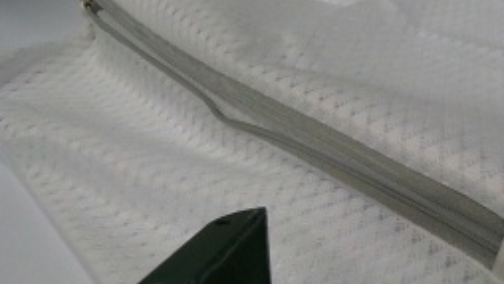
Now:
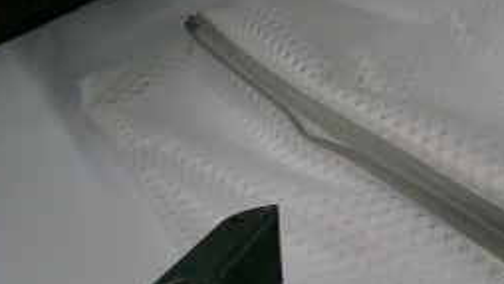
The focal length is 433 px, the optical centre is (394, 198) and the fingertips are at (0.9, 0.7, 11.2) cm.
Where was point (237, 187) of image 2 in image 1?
[143, 178]
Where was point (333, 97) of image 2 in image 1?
[251, 73]
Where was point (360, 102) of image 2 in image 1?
[280, 77]
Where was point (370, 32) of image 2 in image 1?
[291, 11]
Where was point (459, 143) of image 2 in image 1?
[389, 116]
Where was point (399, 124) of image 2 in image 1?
[324, 98]
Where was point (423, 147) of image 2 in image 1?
[351, 122]
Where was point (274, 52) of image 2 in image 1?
[185, 28]
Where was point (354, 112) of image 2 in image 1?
[274, 88]
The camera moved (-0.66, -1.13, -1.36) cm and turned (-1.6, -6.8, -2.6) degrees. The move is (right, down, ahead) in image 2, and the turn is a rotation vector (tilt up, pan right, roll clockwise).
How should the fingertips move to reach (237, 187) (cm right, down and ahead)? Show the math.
In image 1: (143, 178)
Lens distortion: small
Corrected for the turn = (143, 178) rotated by (1.6, 6.8, 2.6) degrees = (208, 158)
Disparity in x = 208 - 237 = -29 px
Pixels from centre = 208 - 394 = -186 px
Depth = (focal length * move right - pixels from centre * move ahead) / disparity = (433 * (-0.66) - (-186) * (-1.36)) / (-29) = (-285.78 - 252.96) / (-29) = -538.74 / (-29) = 18.6 cm
Right of the camera = (x - centre x) * depth / focal length = (237 - 394) * 18.6 / 433 = -6.7 cm
Down from the camera = (y - centre y) * depth / focal length = (187 - 198) * 18.6 / 433 = -0.5 cm
From the fingertips = (right, down, depth) - fingertips = (-6.7, -0.5, 18.6) - (0.9, 0.7, 11.2) = (-7.6, -1.2, 7.4) cm
Between the fingers? no
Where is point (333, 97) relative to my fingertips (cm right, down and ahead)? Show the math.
In image 1: (251, 73)
Lens distortion: small
Corrected for the turn = (251, 73) rotated by (1.6, 6.8, 2.6) degrees = (311, 59)
Disparity in y = 59 - 97 = -38 px
Pixels from centre = 59 - 198 = -139 px
Depth = (focal length * move down - pixels from centre * move ahead) / disparity = (433 * (-1.13) - (-139) * (-1.36)) / (-38) = (-489.29 - 189.04) / (-38) = -678.33 / (-38) = 17.9 cm
Right of the camera = (x - centre x) * depth / focal length = (333 - 394) * 17.9 / 433 = -2.5 cm
Down from the camera = (y - centre y) * depth / focal length = (97 - 198) * 17.9 / 433 = -4.2 cm
From the fingertips = (right, down, depth) - fingertips = (-2.5, -4.2, 17.9) - (0.9, 0.7, 11.2) = (-3.4, -4.9, 6.7) cm
Between the fingers? no
